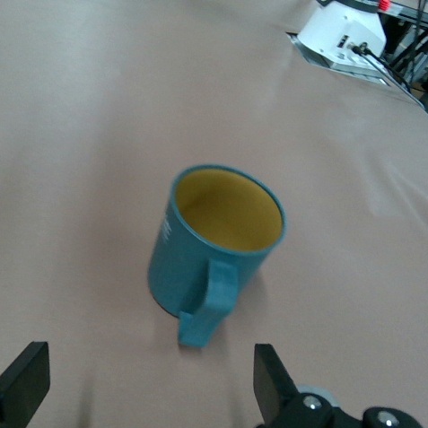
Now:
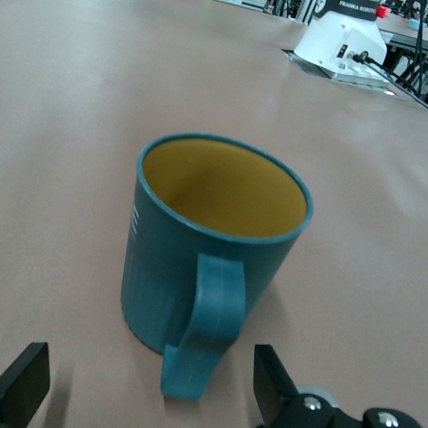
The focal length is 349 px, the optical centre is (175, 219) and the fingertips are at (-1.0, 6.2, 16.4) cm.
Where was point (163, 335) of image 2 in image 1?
[180, 305]
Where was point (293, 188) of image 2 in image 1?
[275, 210]
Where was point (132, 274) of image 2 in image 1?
[161, 264]
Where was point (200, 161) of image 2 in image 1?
[212, 184]
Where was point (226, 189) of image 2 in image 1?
[229, 203]
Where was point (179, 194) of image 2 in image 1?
[193, 205]
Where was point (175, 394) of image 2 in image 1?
[188, 343]
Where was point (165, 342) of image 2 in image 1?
[180, 309]
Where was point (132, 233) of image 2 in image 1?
[162, 237]
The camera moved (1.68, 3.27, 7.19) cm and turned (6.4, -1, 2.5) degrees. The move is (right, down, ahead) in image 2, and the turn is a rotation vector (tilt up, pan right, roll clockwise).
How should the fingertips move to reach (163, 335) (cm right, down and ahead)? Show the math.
In image 1: (180, 305)
Lens distortion: small
Without the rotation = (180, 305) rotated by (-6.4, 1, -2.5) degrees = (191, 347)
Shift in x = 191 - 163 = 28 px
Pixels from centre = 191 - 175 = 16 px
Depth = (focal length * move right - pixels from centre * move ahead) / shift = (349 * 1.68 - 16 * 7.19) / 28 = (586.32 - 115.04) / 28 = 471.28 / 28 = 16.8 cm
Right of the camera = (x - centre x) * depth / focal length = (163 - 175) * 16.8 / 349 = -0.6 cm
Down from the camera = (y - centre y) * depth / focal length = (335 - 219) * 16.8 / 349 = 5.6 cm
Offset = (right, down, depth) - fingertips = (-0.6, 5.6, 16.8) - (-1.0, 6.2, 16.4) = (0.4, -0.6, 0.4) cm
Would the fingertips close on that exact spot? yes
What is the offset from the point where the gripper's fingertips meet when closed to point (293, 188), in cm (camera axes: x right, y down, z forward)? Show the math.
In image 1: (275, 210)
Lens distortion: small
Without the rotation = (275, 210) rotated by (-6.4, 1, -2.5) degrees = (282, 245)
Shift in y = 245 - 188 = 57 px
Pixels from centre = 245 - 219 = 26 px
Depth = (focal length * move down - pixels from centre * move ahead) / shift = (349 * 3.27 - 26 * 7.19) / 57 = (1141.23 - 186.94) / 57 = 954.29 / 57 = 16.7 cm
Right of the camera = (x - centre x) * depth / focal length = (293 - 175) * 16.7 / 349 = 5.6 cm
Down from the camera = (y - centre y) * depth / focal length = (188 - 219) * 16.7 / 349 = -1.5 cm
Offset = (right, down, depth) - fingertips = (5.6, -1.5, 16.7) - (-1.0, 6.2, 16.4) = (6.6, -7.7, 0.3) cm
Would the fingertips close on that exact spot? no
